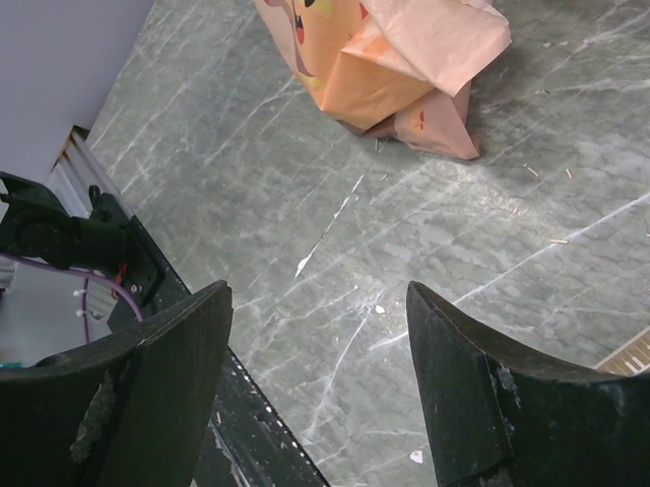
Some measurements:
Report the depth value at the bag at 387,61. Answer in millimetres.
237

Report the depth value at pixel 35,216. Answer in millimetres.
402

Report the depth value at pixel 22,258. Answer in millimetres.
416

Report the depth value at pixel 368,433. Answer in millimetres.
301

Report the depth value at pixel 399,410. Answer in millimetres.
291

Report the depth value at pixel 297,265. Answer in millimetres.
366

